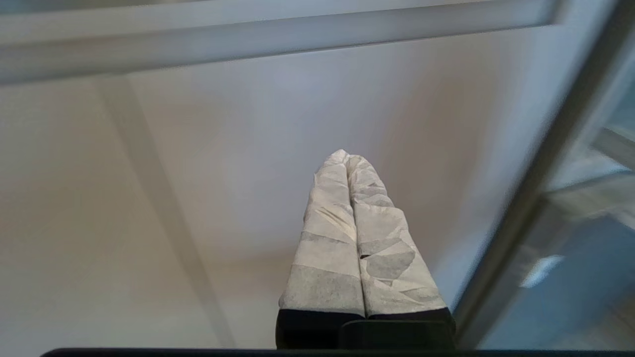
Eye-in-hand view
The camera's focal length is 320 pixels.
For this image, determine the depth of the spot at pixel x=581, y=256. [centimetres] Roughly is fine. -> Approximately 53 cm.
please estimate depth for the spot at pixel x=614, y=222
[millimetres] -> It's roughly 479 mm from the lens.
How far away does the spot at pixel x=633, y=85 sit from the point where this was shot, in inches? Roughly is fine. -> Maybe 14 in.
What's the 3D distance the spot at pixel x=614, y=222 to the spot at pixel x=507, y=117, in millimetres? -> Roughly 273 mm in a straight line.
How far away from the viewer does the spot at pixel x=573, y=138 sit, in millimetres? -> Close to 409 mm.
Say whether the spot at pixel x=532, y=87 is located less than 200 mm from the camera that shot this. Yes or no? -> No
